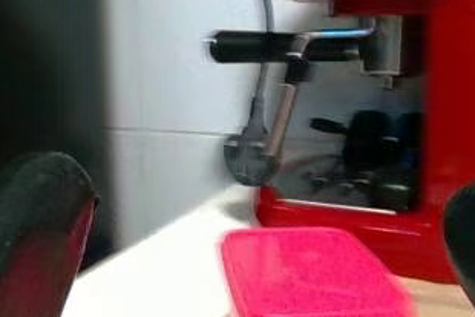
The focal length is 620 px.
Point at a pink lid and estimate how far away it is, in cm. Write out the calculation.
Position in the image: (304, 281)
Edges: (228, 285), (398, 280)
Apparent size = √((398 − 228)² + (285 − 280)²) = 170 px
True size ≈ 6.6 cm
Distance from the camera = focal length × true size ÷ apparent size = 620 × 6.6 ÷ 170 = 24.1 cm
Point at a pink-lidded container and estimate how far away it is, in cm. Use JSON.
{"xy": [321, 314], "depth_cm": 21.4}
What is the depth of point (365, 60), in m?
0.482
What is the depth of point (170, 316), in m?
0.354
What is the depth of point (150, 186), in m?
0.752
